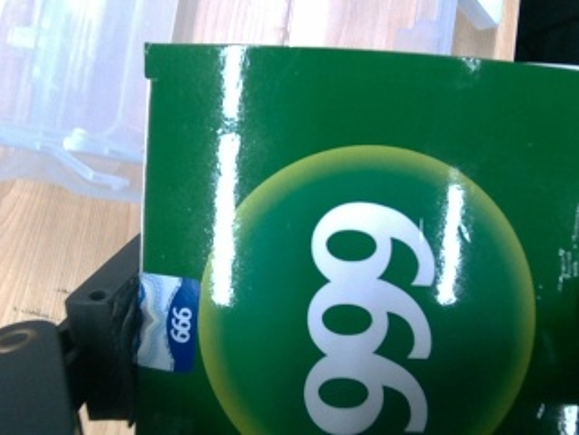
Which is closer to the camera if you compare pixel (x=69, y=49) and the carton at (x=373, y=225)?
Going with the carton at (x=373, y=225).

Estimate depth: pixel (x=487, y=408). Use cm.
Roughly 6.8 centimeters from the viewpoint.

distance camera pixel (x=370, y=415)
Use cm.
Close to 6.9 centimeters.

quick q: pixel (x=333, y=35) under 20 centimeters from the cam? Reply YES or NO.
NO

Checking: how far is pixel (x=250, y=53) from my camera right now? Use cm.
Pixel (x=250, y=53) sits about 6.9 centimeters away.

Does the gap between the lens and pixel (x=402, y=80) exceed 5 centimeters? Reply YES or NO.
YES

